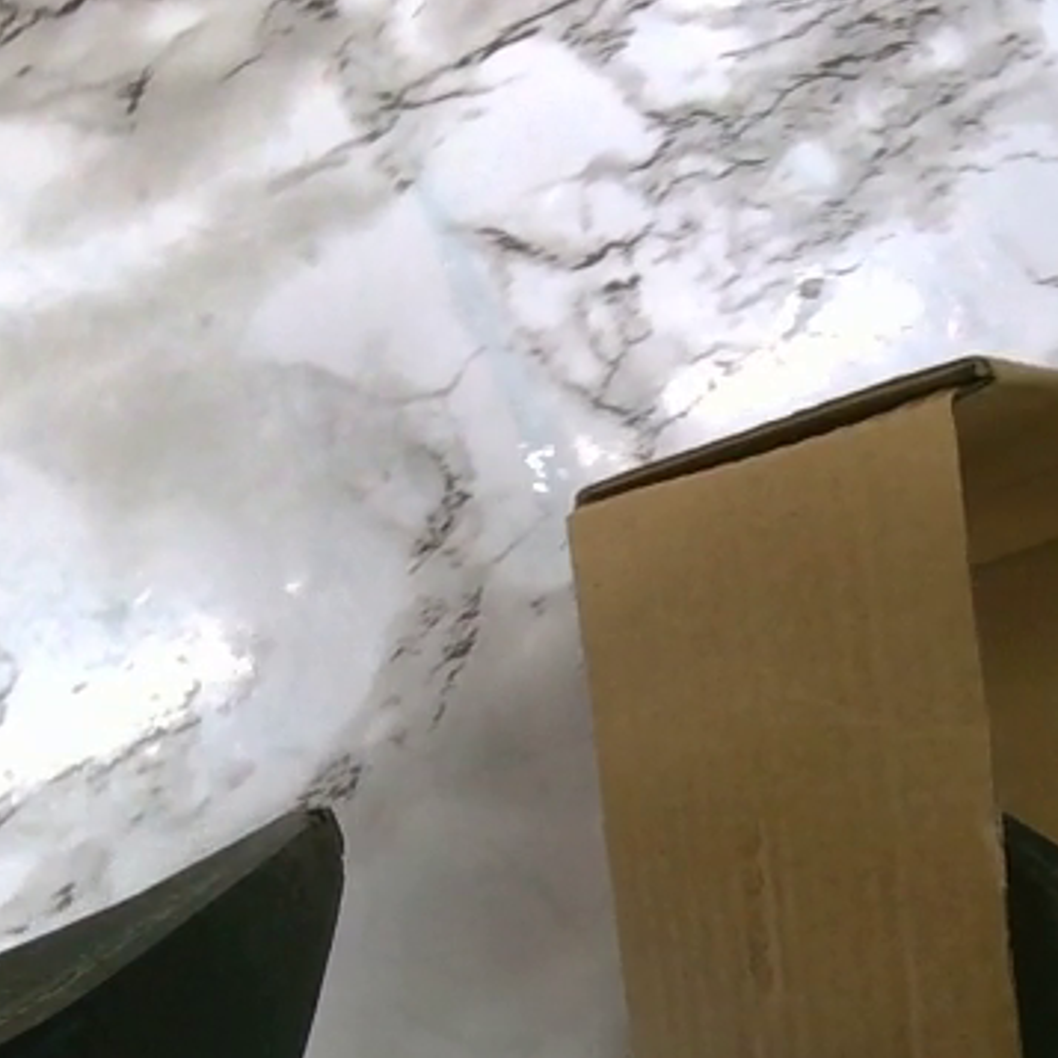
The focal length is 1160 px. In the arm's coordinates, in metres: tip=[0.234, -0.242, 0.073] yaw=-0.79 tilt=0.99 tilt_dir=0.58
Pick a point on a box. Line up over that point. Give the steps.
Box: pixel (860, 650)
Spot straight below the gripper: (645, 842)
Offset right in the picture ≈ 0.015 m
Offset up in the picture ≈ 0.021 m
Picture right, in the arm's axes = (cos(yaw), sin(yaw)) = (cos(-0.79), sin(-0.79)) = (0.704, -0.710)
Picture up, in the arm's axes = (-sin(yaw), cos(yaw)) = (0.710, 0.704)
Move = offset right × picture right + offset up × picture up = 0.015 × (0.704, -0.710) + 0.021 × (0.710, 0.704) = (0.025, 0.004) m
Goal = tip + move = (0.234, -0.242) + (0.025, 0.004) = (0.259, -0.238) m
Length of the move = √(0.025² + 0.004²) = 0.025 m
Already lined up (within 0.02 m)? 0.025 ≥ 0.02, so no
